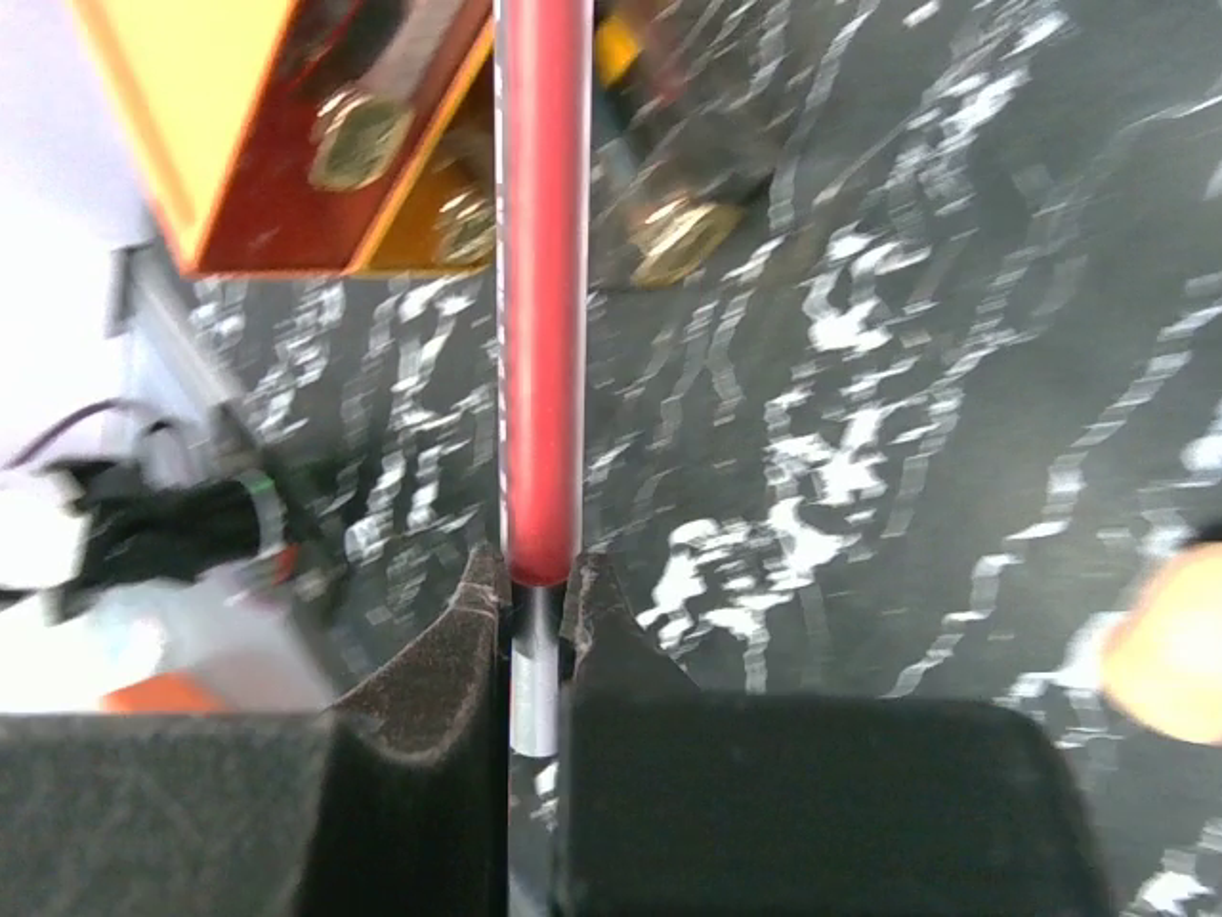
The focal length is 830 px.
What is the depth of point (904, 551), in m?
0.296
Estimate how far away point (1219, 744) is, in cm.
24.0
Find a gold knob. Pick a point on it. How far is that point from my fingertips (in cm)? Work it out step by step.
Where the fingertips would meet: at (549, 565), depth ≈ 14.9 cm
Gold knob: at (363, 123), depth ≈ 28.9 cm
Ahead = object depth - fingertip depth = 28.9 - 14.9 = 14.0 cm
Right of the fingertips ≈ -7.3 cm
Down from the fingertips ≈ -13.8 cm
Total distance = √(ahead² + right² + down²) = √(14.0² + (-7.3)² + (-13.8)²) = 21.0 cm
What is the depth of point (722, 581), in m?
0.353
